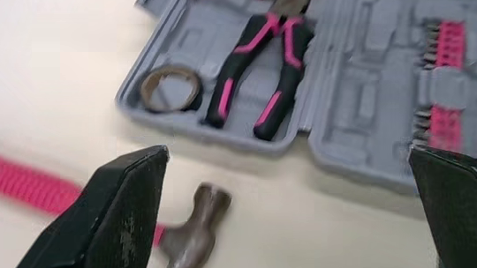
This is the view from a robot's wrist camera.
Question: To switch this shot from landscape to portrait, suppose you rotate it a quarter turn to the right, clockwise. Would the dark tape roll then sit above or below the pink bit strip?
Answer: below

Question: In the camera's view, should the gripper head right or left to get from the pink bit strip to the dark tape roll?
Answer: right

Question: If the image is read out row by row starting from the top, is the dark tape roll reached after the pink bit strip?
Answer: no

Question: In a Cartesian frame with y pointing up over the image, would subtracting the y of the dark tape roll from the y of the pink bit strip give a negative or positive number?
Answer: negative

